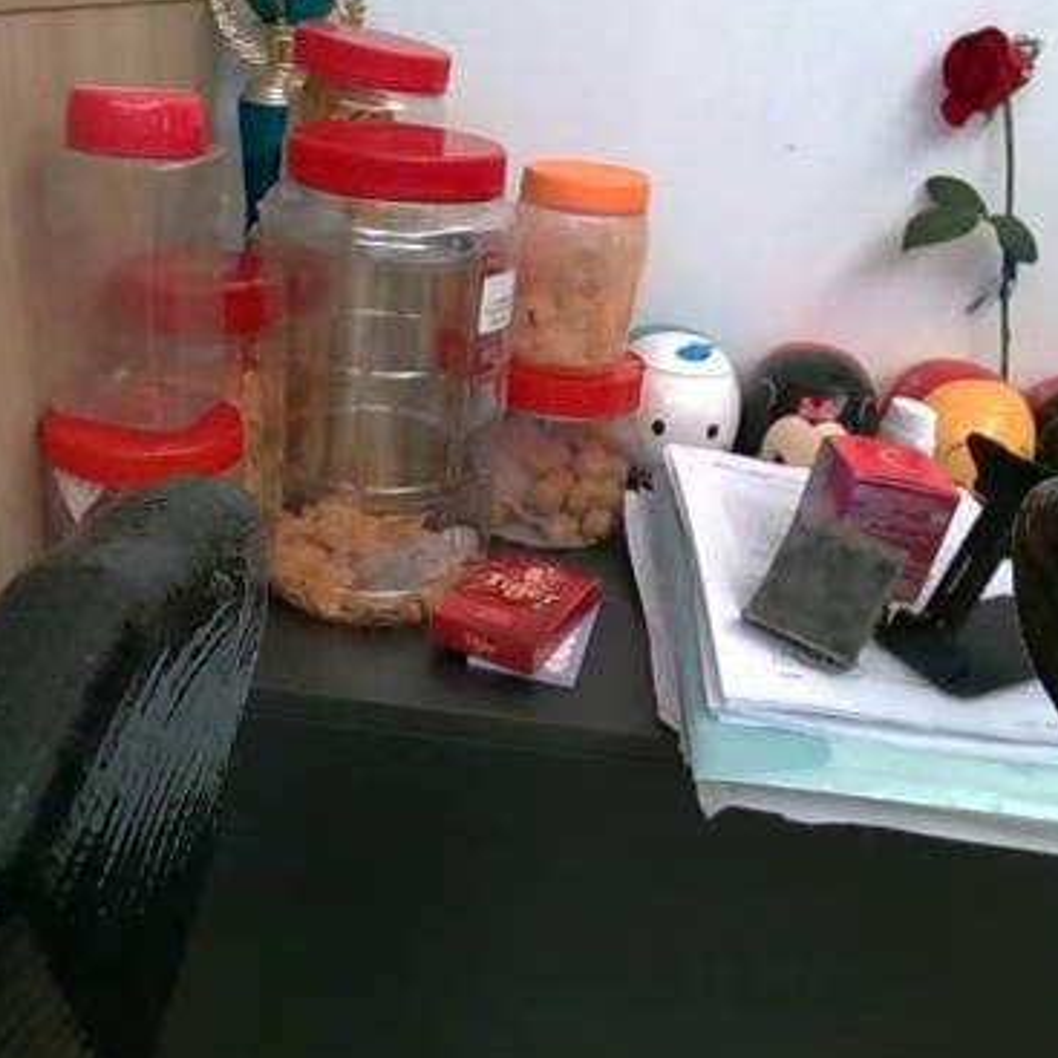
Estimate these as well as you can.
In this image, is the small red packet at pixel <517, 612> narrower than 4 centimetres?
no
please estimate depth for the small red packet at pixel <517, 612>
Measure in centimeters.
roughly 61.8 centimetres
